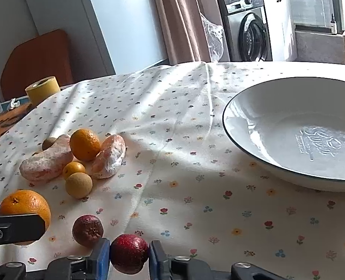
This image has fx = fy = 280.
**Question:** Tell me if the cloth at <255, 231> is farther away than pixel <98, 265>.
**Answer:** Yes

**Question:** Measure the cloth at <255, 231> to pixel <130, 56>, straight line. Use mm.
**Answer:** 1078 mm

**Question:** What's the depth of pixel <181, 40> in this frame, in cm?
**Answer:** 128.8 cm

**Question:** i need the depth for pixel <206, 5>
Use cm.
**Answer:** 155.1 cm

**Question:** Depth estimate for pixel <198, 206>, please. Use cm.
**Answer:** 23.2 cm

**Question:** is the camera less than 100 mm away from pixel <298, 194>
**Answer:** No

